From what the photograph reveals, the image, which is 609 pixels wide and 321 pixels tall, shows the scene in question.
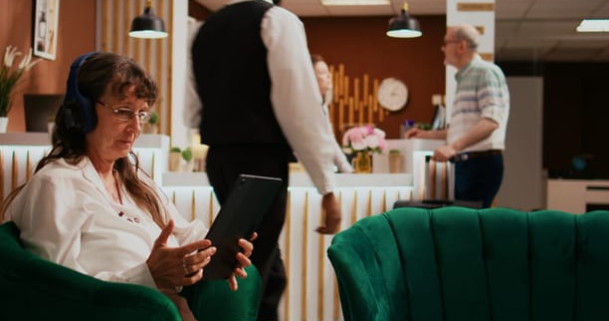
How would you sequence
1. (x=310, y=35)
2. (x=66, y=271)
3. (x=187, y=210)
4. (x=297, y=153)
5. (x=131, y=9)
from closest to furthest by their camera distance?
(x=66, y=271), (x=297, y=153), (x=187, y=210), (x=131, y=9), (x=310, y=35)

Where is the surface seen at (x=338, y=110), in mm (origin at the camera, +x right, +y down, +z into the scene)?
(425, -623, 10279)

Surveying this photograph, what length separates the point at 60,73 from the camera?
631cm

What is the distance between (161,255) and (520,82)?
11.2 meters

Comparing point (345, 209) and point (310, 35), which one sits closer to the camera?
point (345, 209)

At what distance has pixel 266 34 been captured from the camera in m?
2.53

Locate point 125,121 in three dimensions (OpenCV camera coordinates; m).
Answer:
(-0.41, -0.09, 1.90)

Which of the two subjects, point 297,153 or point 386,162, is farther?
point 386,162

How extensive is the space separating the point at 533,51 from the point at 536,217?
10340mm

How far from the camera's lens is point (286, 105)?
8.24 feet

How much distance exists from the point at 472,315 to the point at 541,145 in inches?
442

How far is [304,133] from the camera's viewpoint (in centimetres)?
252

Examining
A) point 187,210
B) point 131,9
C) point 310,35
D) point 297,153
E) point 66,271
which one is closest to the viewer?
point 66,271

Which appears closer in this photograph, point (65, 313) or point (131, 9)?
point (65, 313)

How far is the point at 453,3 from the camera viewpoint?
6.68 m

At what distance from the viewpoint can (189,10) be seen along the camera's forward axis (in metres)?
9.21

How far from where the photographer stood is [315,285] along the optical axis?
5.02 meters

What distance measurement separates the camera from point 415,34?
24.5 ft

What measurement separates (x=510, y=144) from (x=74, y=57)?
7.30 meters

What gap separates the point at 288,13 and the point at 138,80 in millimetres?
770

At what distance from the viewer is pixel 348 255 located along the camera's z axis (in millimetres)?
2172

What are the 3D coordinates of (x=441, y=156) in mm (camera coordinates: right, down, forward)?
(718, -23, 4357)

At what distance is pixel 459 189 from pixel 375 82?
5.84 m
